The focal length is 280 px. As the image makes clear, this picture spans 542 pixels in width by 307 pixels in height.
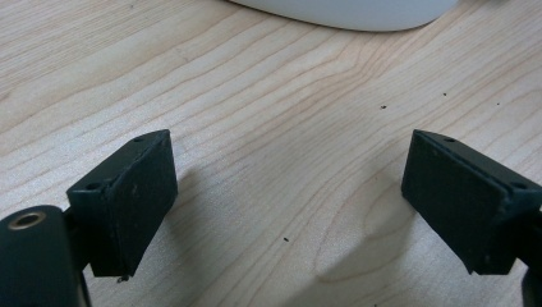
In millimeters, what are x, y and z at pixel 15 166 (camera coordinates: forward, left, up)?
(103, 96, -5)

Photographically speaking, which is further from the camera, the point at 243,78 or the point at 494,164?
the point at 243,78

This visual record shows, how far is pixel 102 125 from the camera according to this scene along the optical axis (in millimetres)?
111

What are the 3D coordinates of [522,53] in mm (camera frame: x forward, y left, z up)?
(130, -118, 47)

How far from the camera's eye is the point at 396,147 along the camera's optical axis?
0.109 metres

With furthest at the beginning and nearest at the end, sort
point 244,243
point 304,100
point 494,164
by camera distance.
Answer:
point 304,100
point 244,243
point 494,164

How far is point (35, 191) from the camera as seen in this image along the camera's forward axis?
0.327ft

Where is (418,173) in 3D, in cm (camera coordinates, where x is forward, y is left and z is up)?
(8.2, -4.4, -0.6)

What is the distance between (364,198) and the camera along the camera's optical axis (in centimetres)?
10.0

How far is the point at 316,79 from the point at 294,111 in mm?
19

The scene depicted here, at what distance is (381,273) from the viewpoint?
0.090 metres

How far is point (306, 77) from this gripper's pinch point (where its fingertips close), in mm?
37

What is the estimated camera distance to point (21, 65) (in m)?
0.122

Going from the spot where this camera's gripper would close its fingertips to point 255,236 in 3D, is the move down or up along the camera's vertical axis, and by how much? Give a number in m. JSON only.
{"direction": "down", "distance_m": 0.026}

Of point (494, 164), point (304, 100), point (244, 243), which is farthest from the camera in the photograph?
point (304, 100)

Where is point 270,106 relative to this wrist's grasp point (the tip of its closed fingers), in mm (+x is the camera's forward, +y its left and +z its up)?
(4, 10, 21)

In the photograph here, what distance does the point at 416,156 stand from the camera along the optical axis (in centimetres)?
8.3

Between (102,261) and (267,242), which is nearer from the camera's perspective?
(102,261)

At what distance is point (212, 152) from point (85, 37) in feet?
0.287

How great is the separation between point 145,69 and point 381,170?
108 mm

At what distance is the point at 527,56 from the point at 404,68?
6.0 centimetres

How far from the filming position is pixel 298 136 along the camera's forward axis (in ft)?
0.362

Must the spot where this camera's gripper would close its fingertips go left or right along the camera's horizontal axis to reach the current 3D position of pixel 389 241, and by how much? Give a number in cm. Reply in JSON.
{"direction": "right", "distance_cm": 3.0}

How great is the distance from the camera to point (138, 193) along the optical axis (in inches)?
2.82

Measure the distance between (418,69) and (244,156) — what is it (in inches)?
3.47

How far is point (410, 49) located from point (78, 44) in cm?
15.5

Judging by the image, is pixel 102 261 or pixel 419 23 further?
pixel 419 23
